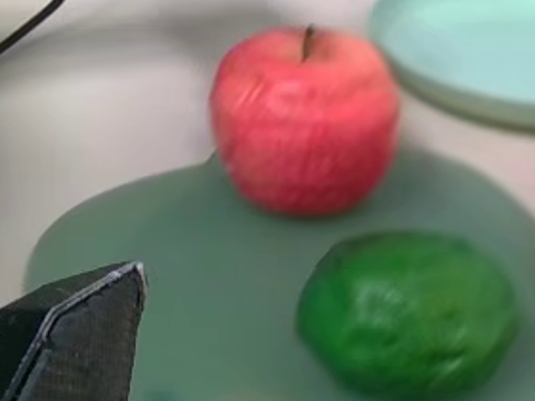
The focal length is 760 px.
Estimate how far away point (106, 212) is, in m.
0.317
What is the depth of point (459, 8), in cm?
50.8
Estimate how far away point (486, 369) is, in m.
0.228
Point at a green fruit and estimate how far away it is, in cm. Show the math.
Position in the image: (407, 314)
Opposite edges: (297, 316), (516, 316)
Size in the image = 516 - 297 = 219 px
Actual size ≈ 6.8 cm
Depth = focal length · actual size / size in the image = 760 · 6.8 / 219 = 23.6 cm
